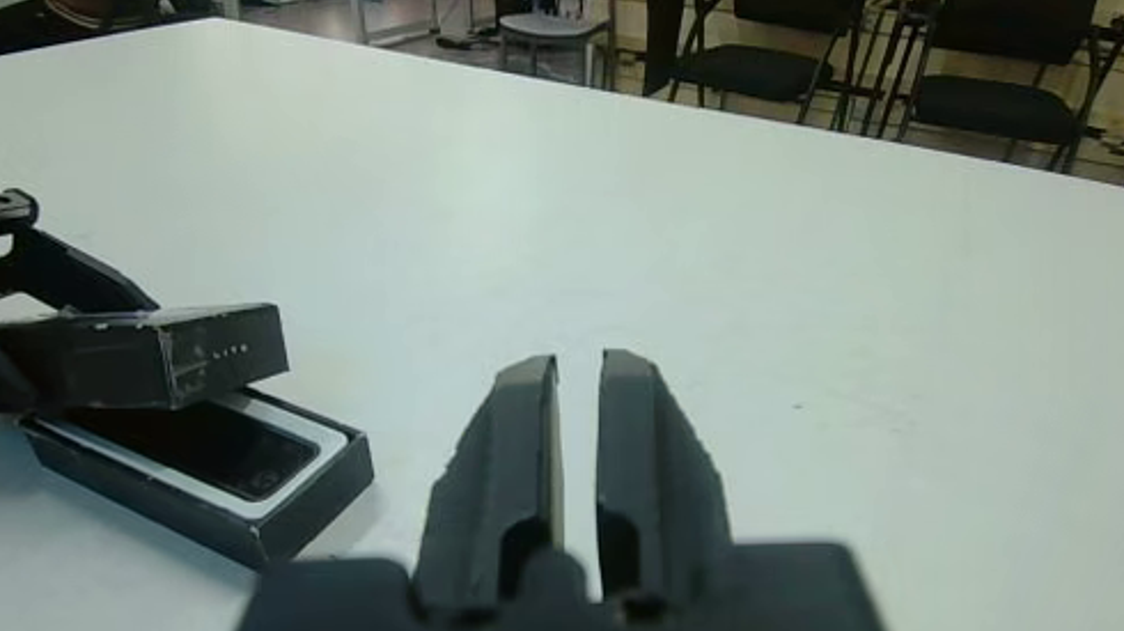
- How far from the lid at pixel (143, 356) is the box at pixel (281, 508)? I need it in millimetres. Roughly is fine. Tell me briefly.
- Approximately 64mm.
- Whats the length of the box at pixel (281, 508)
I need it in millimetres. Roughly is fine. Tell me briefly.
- Maybe 96mm.
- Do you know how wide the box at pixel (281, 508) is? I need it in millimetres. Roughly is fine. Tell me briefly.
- 46mm or so.
